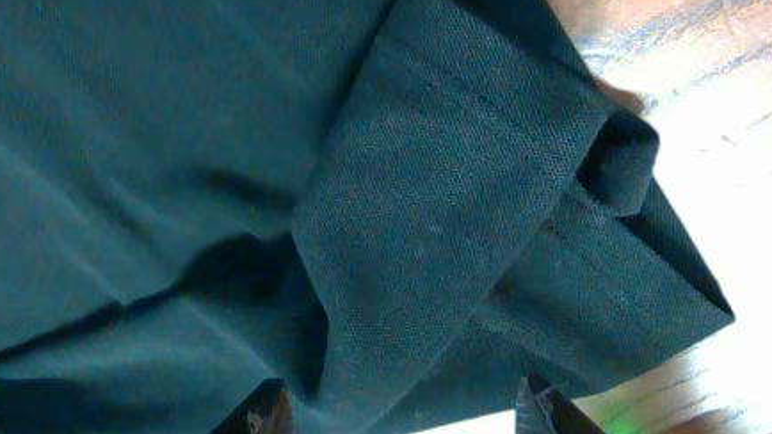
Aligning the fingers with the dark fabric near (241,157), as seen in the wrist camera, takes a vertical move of 7mm up.
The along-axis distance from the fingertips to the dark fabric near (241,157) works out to 111mm.
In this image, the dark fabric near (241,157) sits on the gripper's left.
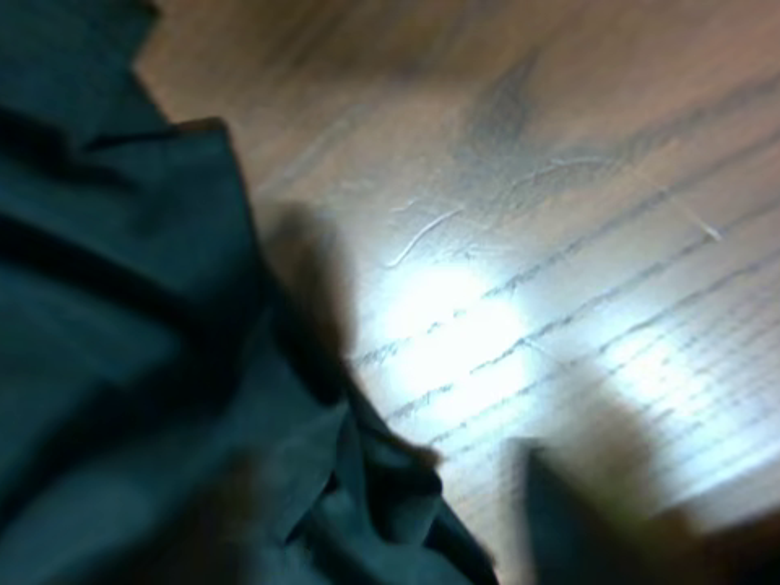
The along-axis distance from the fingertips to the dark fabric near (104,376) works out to 87mm.
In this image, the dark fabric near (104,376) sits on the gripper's left.
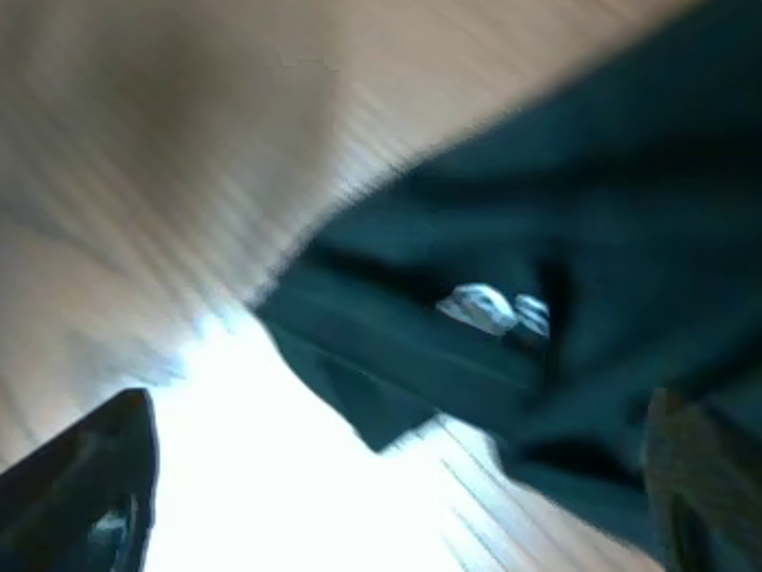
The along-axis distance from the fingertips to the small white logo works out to 108mm.
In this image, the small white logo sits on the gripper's right.
